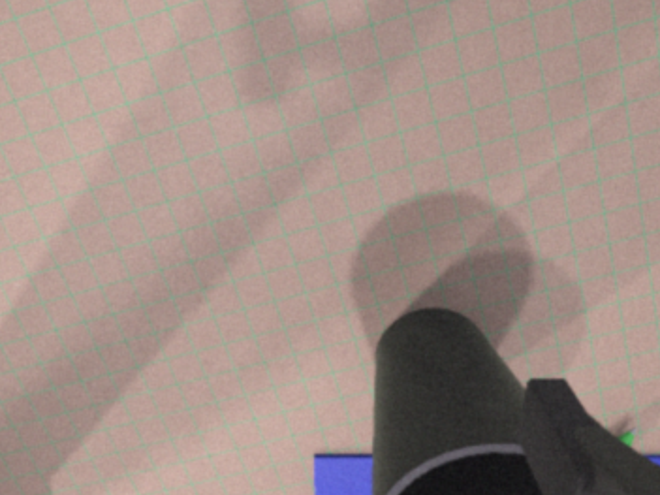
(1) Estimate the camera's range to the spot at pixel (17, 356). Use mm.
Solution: Measured from the camera, the spot at pixel (17, 356) is 288 millimeters away.
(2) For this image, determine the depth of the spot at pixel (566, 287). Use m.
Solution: In camera coordinates, the spot at pixel (566, 287) has a depth of 0.278 meters.
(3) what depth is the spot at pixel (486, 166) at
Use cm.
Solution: From the viewpoint of this photo, the spot at pixel (486, 166) is 25.3 centimeters away.
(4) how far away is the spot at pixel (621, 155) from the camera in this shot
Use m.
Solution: The camera sees the spot at pixel (621, 155) at a depth of 0.252 meters.
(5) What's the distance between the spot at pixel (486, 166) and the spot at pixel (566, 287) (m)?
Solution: Between the spot at pixel (486, 166) and the spot at pixel (566, 287), the distance is 0.073 meters.
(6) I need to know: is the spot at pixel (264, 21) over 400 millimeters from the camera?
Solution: Nope.
